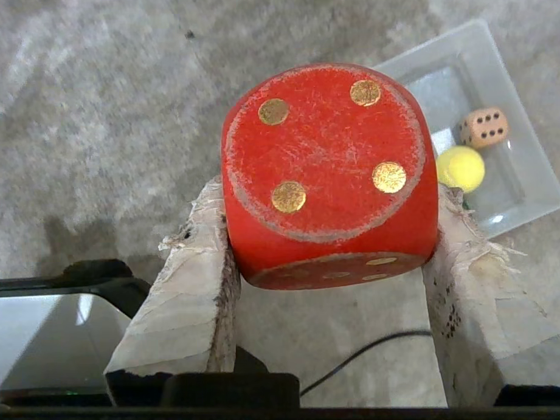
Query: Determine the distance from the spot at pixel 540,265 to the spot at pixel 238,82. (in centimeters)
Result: Looks like 52.2 cm.
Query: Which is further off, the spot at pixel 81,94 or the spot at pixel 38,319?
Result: The spot at pixel 81,94 is the farther one.
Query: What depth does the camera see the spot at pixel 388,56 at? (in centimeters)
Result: It's about 56.6 cm away.
